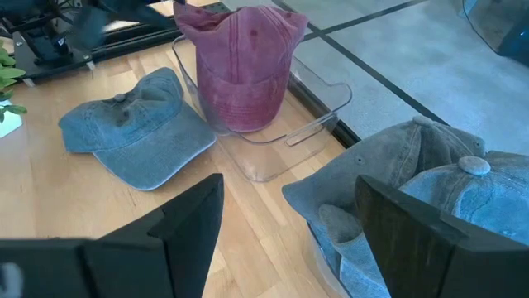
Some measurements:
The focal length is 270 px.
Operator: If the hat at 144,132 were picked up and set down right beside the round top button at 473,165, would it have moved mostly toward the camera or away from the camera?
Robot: toward the camera
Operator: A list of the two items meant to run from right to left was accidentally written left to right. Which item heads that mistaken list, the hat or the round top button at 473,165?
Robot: the hat
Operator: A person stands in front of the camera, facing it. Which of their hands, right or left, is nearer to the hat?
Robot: right
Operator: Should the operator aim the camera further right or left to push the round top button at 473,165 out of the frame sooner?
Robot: left
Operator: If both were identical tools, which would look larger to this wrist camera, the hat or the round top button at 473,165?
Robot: the round top button
